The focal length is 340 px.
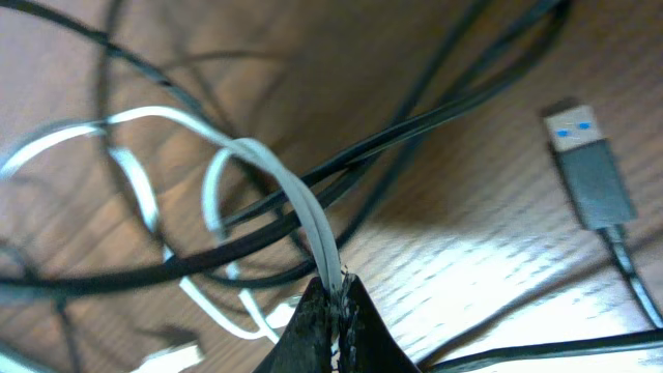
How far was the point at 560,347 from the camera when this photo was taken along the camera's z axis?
0.117 m

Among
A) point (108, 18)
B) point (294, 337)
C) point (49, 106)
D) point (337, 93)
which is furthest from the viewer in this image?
point (49, 106)

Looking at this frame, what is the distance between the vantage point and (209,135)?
15.9 centimetres

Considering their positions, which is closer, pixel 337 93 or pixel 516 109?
pixel 516 109

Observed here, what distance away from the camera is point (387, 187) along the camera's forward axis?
0.135 m

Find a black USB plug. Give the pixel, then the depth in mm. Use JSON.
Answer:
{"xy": [586, 165], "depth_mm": 106}

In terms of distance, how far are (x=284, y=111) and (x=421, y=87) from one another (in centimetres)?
5.7

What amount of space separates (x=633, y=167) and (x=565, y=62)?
40mm

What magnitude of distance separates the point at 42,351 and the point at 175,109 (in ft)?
0.644

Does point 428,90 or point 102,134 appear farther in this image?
point 102,134

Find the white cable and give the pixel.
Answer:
[277,170]

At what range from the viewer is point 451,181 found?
126mm

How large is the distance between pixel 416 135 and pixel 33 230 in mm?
240

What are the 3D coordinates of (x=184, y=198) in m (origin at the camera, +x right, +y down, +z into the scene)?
(-0.072, 0.007, 0.168)

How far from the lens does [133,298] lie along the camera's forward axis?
0.189m

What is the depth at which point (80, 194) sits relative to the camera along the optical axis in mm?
193

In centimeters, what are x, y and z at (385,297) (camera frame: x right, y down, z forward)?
(2.4, 4.7, 14.0)

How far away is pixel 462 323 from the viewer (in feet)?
0.431

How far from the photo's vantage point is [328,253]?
0.300 ft
